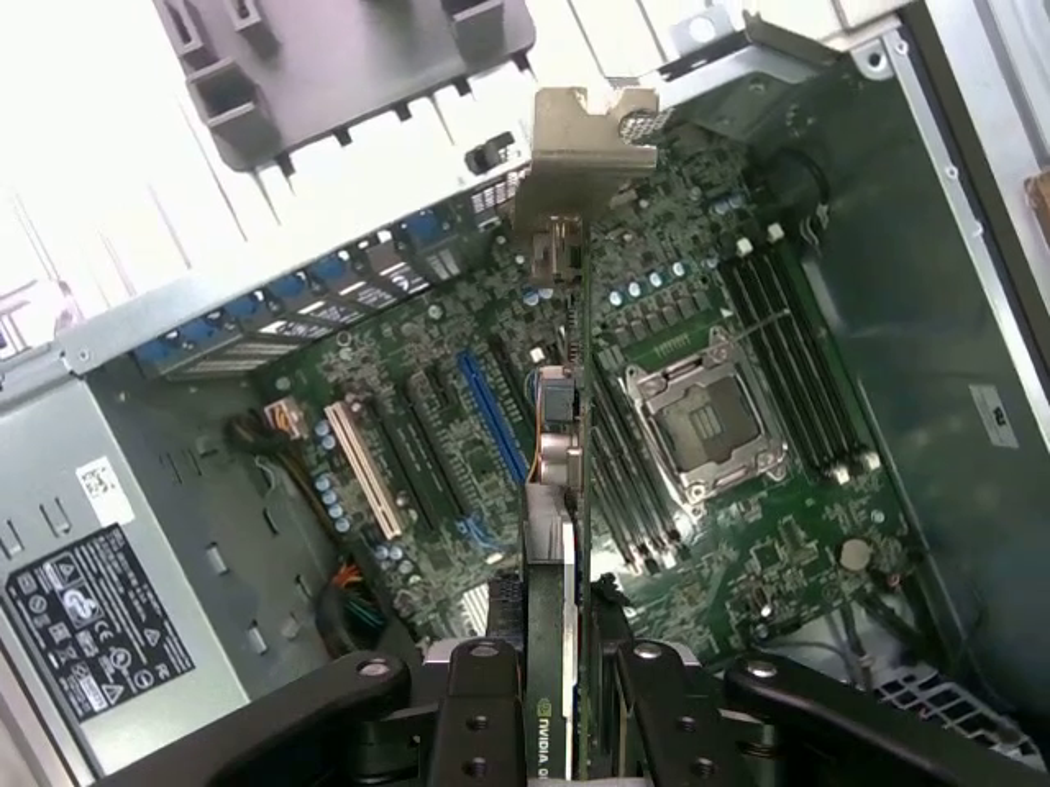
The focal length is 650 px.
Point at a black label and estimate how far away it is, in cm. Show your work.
Pixel: (104, 638)
Endpoints: (57, 551), (130, 697)
Span in pixels = √((130 − 57)² + (697 − 551)²) = 163 px
True span ≈ 6.3 cm
Depth = focal length × true span ÷ span in pixels = 650 × 6.3 ÷ 163 = 25.1 cm
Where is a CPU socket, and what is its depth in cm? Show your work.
Pixel: (709, 422)
Endpoints: (681, 360), (734, 484)
Span in pixels = √((734 − 681)² + (484 − 360)²) = 135 px
True span ≈ 8.2 cm
Depth = focal length × true span ÷ span in pixels = 650 × 8.2 ÷ 135 = 39.5 cm
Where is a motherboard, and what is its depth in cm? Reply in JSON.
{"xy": [748, 515], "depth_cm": 39.6}
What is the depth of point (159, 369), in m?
0.28
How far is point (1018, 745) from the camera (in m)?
0.33
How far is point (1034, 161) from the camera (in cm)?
40.6
